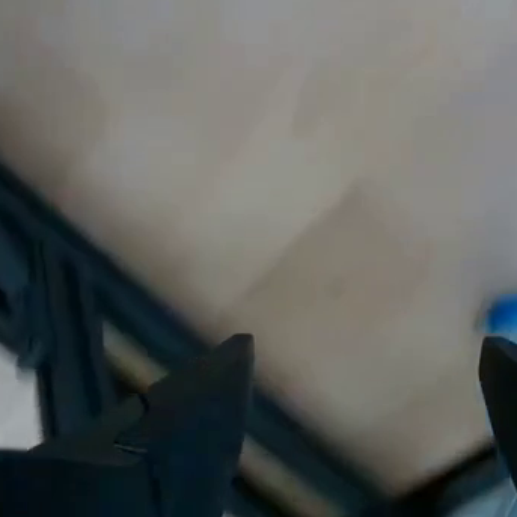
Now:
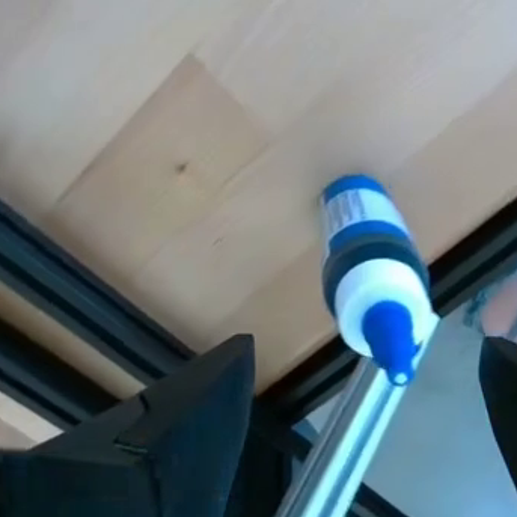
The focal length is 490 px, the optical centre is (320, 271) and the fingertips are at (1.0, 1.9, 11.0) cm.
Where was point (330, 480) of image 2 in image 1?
out of view
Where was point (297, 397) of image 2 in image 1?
[446, 501]
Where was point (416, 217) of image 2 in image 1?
out of view
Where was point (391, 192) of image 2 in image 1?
out of view
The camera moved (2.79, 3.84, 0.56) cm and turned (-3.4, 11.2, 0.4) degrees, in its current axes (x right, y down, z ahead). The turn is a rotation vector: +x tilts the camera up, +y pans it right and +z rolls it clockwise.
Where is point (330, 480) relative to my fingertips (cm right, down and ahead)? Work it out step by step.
Same point in image 1: out of view, so can't triangulate
Estimated depth ≈ 20.5 cm
Right of the camera = (x - centre x) · depth / focal length = (330 - 320) · 20.5 / 490 = 0.4 cm
Down from the camera = (y - centre y) · depth / focal length = (480 - 271) · 20.5 / 490 = 8.7 cm
Offset = (right, down, depth) - fingertips = (0.4, 8.7, 20.5) - (1.0, 1.9, 11.0) = (-0.6, 6.8, 9.5) cm
Between the fingers? no
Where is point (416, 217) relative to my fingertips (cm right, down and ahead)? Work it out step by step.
Same point in image 1: out of view, so can't triangulate
Estimated depth ≈ 22.9 cm
Right of the camera = (x - centre x) · depth / focal length = (416 - 320) · 22.9 / 490 = 4.5 cm
Down from the camera = (y - centre y) · depth / focal length = (217 - 271) · 22.9 / 490 = -2.5 cm
Offset = (right, down, depth) - fingertips = (4.5, -2.5, 22.9) - (1.0, 1.9, 11.0) = (3.5, -4.4, 11.9) cm
Between the fingers? no
